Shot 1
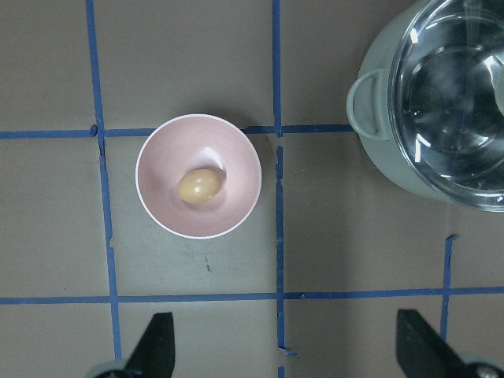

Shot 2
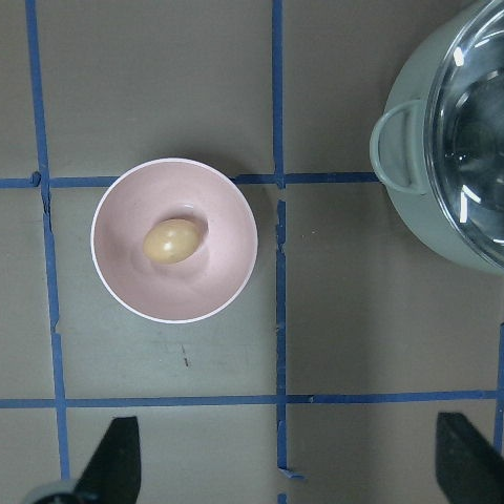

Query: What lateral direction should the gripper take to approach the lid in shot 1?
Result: right
